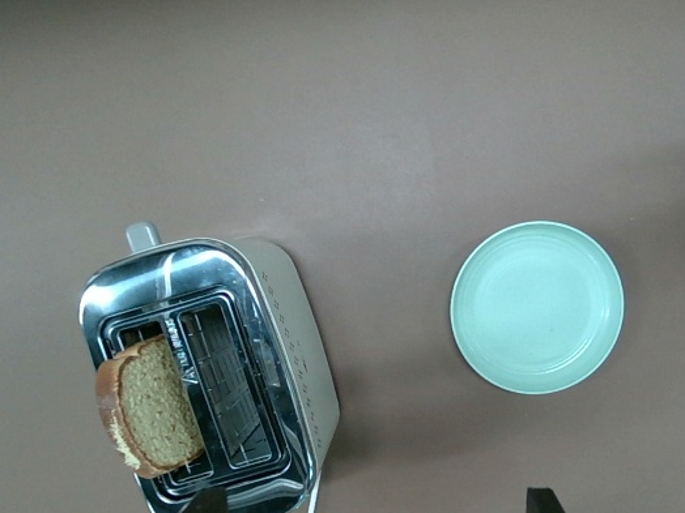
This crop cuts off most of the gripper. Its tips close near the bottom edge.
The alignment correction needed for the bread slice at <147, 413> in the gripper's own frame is 7.7 in left and 1.6 in down.
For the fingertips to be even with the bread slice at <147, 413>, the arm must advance 8.9 in.
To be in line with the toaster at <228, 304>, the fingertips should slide 5.4 in left.
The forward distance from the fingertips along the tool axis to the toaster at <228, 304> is 9.8 in.
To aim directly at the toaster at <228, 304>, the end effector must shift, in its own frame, up.
